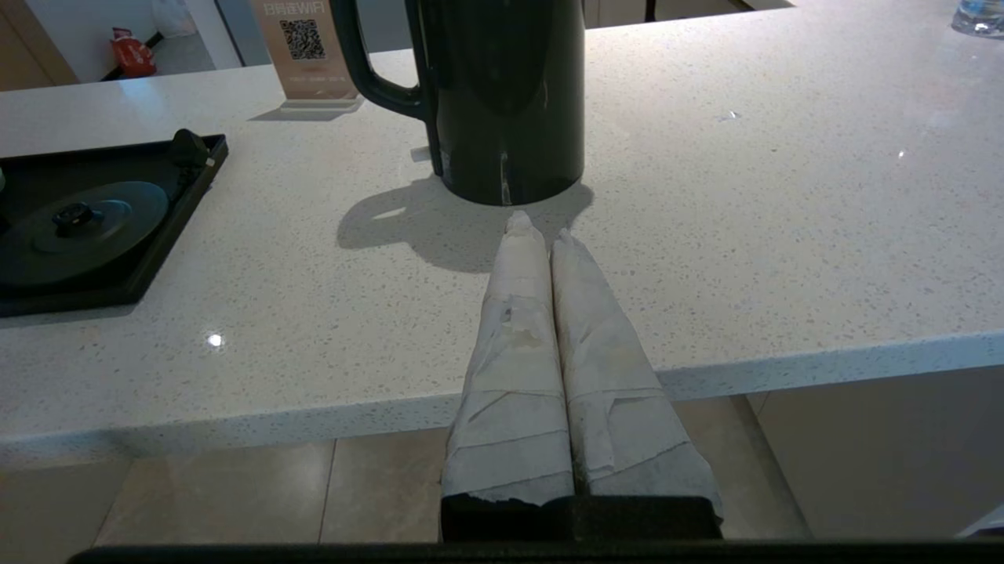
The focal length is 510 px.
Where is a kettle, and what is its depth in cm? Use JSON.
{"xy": [511, 85], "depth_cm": 37.3}
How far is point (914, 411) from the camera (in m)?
0.70
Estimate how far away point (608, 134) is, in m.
0.52
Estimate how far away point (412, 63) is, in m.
0.70
